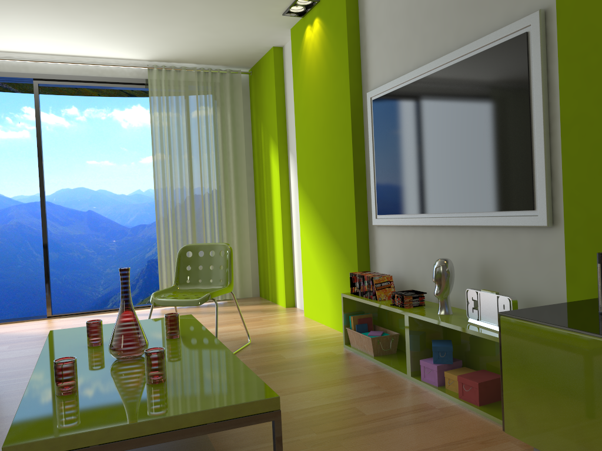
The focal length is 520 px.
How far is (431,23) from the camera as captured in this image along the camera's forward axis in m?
2.99

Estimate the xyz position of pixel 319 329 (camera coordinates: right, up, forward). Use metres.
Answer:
(0.15, -0.85, 4.25)

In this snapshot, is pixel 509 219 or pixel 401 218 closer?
pixel 509 219

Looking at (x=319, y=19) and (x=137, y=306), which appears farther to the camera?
(x=137, y=306)

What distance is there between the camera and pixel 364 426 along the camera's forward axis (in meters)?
2.29

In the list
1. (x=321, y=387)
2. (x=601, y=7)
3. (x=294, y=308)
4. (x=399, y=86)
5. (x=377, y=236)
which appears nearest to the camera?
(x=601, y=7)

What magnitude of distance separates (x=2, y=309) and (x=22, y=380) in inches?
331

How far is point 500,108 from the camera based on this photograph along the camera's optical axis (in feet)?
8.15

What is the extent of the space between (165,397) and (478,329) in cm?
142

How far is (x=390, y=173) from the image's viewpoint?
343 centimetres

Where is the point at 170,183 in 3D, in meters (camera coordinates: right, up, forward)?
(-1.40, 0.45, 5.59)

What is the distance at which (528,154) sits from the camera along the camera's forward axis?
234cm

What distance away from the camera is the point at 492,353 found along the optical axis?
103 inches

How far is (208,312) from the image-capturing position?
5.23m

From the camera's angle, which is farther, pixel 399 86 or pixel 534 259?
pixel 399 86

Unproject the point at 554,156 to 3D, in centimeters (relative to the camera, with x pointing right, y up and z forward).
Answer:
(109, 30, 225)

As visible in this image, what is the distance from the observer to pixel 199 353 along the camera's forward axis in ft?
7.59

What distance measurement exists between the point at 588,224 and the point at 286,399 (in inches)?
63.8

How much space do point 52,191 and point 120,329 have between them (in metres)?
9.77

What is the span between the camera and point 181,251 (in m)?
3.95

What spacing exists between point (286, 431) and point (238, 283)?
144 inches

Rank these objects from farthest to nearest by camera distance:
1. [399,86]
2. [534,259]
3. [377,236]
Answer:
[377,236] → [399,86] → [534,259]

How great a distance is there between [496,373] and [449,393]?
0.81 feet
